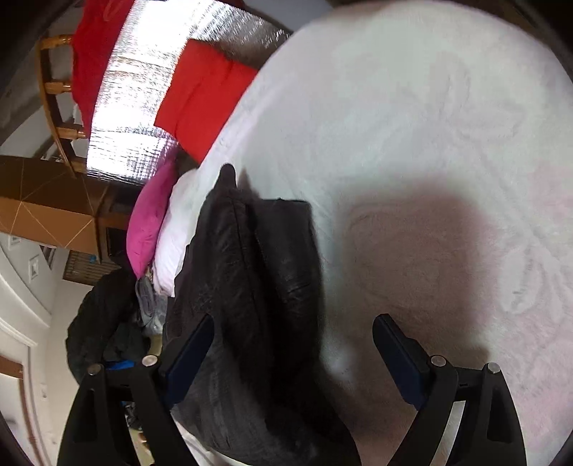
(1) In terms of distance to the camera, which is greater: the point at (360, 366) or the point at (305, 136)? Answer in a sentence.
Solution: I think the point at (305, 136).
(2) Is the white textured bedspread located at (412, 118) further away from the camera than the point at (317, 152)?
Solution: no
(3) Is the point at (198, 340) more than 20 centimeters from where the picture was taken?
Solution: no
(4) I'm trying to figure out if the point at (379, 205) or the point at (389, 396) is closer to the camera. Which? Tell me briefly.
Solution: The point at (389, 396), it seems.
(5) Let me check the distance from the point at (385, 255) to the white textured bedspread located at (412, 118). Tell me briefly.
Solution: Roughly 9.3 centimeters.
